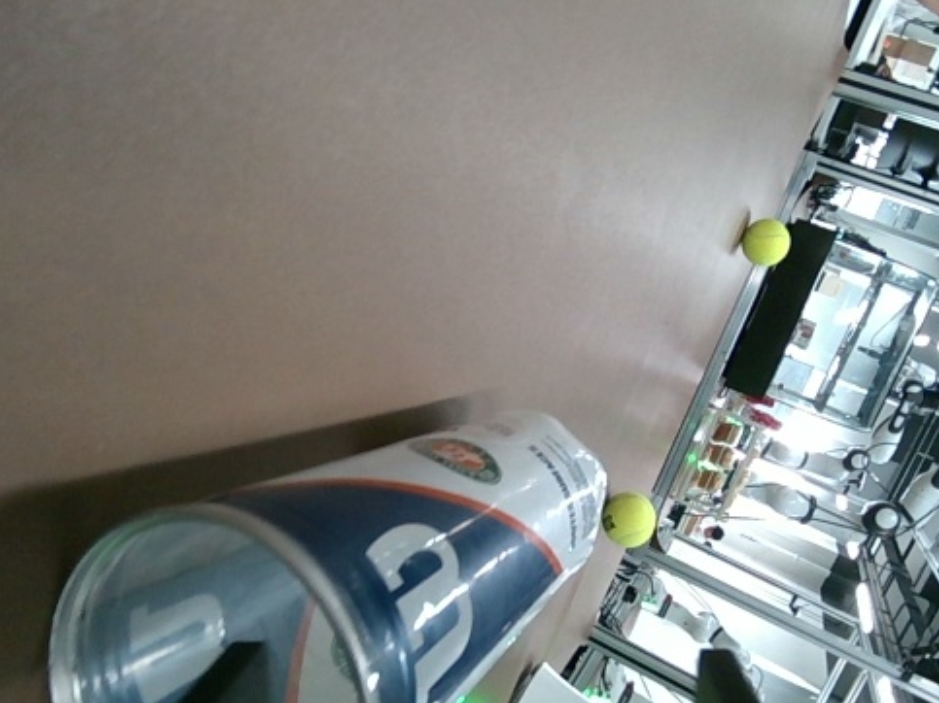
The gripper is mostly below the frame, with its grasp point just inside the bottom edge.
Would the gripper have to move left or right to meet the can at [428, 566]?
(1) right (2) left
2
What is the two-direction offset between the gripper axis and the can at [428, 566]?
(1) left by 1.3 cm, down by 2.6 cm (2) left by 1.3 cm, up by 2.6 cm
2
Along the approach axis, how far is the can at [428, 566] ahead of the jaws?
0.7 cm
